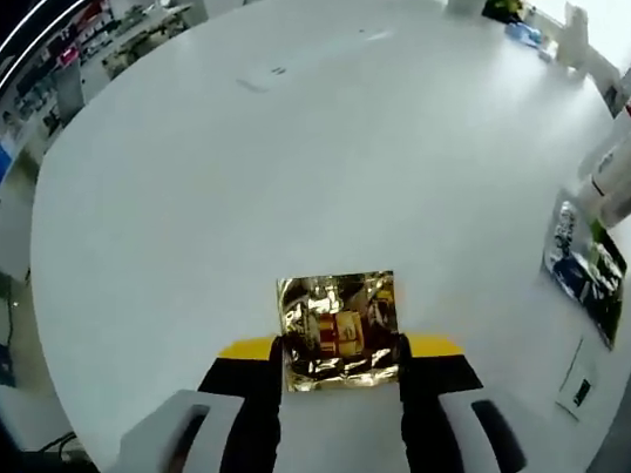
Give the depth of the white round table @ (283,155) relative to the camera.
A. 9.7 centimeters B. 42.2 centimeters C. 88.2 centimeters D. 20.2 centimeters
D
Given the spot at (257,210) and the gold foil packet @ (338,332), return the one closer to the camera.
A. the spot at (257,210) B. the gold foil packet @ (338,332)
B
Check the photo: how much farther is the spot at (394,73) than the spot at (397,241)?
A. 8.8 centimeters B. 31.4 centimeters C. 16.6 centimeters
A
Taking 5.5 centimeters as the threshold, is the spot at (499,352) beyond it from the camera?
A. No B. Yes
B
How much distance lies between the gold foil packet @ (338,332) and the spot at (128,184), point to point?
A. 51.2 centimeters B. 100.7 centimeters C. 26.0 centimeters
C
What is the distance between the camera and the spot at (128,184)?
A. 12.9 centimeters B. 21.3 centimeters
B
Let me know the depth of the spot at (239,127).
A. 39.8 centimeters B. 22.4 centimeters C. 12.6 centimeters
B
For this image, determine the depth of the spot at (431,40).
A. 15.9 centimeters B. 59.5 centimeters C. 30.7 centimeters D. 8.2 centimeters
C
